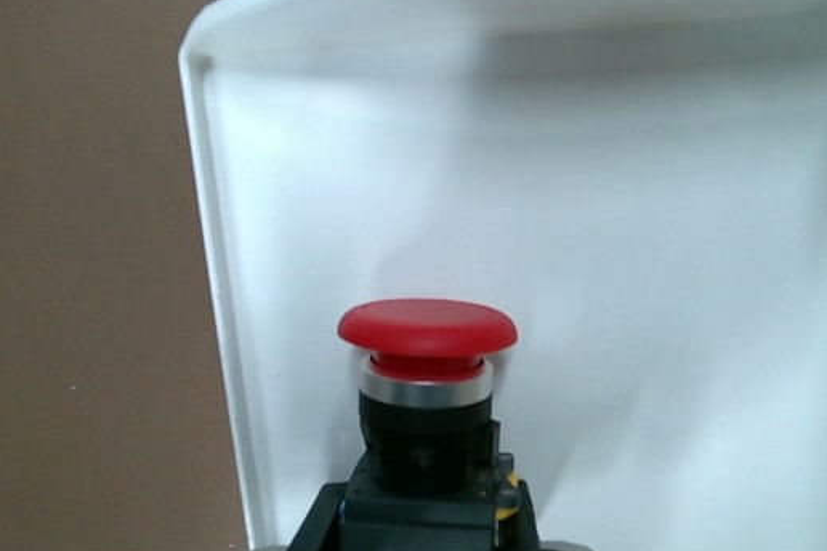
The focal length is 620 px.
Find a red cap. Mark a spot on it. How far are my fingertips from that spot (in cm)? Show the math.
Where the fingertips would meet: at (422, 515), depth ~ 16.4 cm
Red cap: at (422, 338), depth ~ 12.3 cm
Forward = object depth - fingertip depth = 12.3 - 16.4 = -4.1 cm
Right of the fingertips ~ 0.3 cm
Down from the fingertips ~ -5.0 cm
Straight-line distance = sqrt(forward**2 + right**2 + down**2) = sqrt((-4.1)**2 + 0.3**2 + (-5.0)**2) = 6.5 cm
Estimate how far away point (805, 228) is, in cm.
15.6
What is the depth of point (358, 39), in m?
0.142
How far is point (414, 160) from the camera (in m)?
0.142
